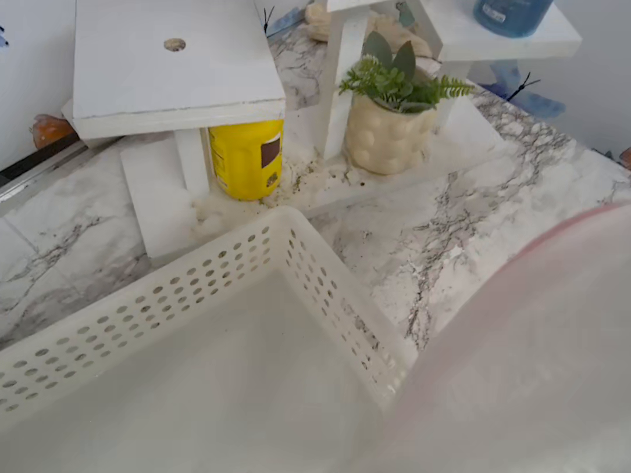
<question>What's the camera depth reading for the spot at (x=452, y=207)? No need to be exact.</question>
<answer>About 49 cm.</answer>
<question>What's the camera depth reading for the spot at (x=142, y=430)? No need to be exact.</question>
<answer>About 30 cm.</answer>
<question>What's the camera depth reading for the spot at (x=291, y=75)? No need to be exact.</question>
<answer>About 59 cm.</answer>
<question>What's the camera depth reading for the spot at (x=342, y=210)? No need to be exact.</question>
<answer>About 46 cm.</answer>
